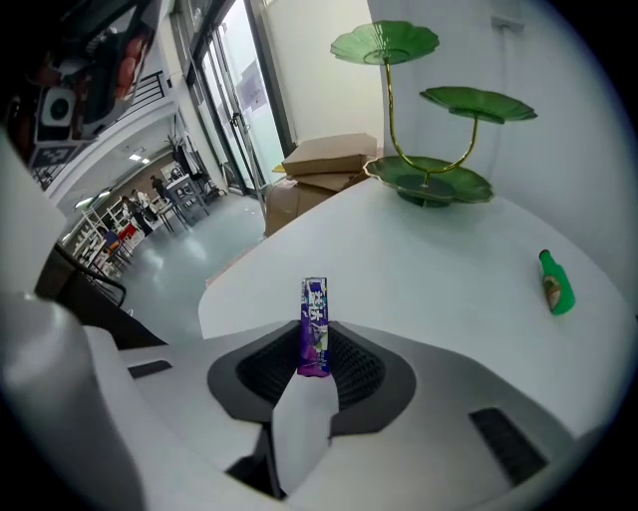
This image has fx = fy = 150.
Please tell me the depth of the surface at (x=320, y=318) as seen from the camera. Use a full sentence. In this image, the depth of the surface at (x=320, y=318) is roughly 104 millimetres.
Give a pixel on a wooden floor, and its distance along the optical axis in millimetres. No wooden floor in view, so I can't say.
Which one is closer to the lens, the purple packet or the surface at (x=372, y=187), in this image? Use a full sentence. Of the purple packet and the surface at (x=372, y=187), the camera is closer to the purple packet.
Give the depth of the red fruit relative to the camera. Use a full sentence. I can't tell, because I don't see any red fruit.
